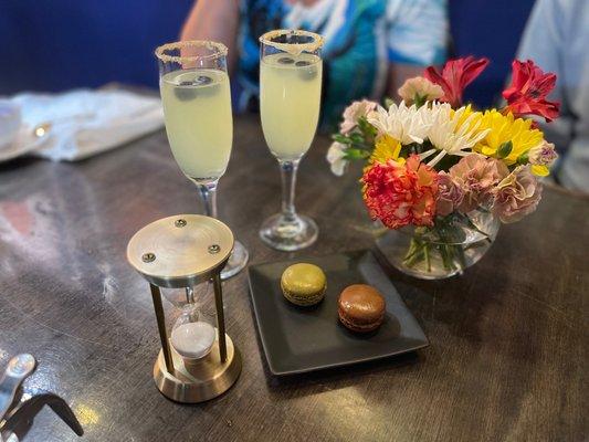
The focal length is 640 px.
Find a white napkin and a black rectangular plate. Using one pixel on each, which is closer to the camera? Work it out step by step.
White napkin: pixel (88, 120), depth ≈ 83.6 cm
Black rectangular plate: pixel (322, 321), depth ≈ 52.7 cm
Depths: 52.7 < 83.6
Closer to the camera: black rectangular plate
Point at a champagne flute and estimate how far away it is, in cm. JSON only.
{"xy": [200, 120], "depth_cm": 52.4}
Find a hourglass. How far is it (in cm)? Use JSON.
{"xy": [189, 336], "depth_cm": 47.8}
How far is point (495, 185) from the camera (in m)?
0.490
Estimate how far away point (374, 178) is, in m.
0.491
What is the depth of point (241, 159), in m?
0.791
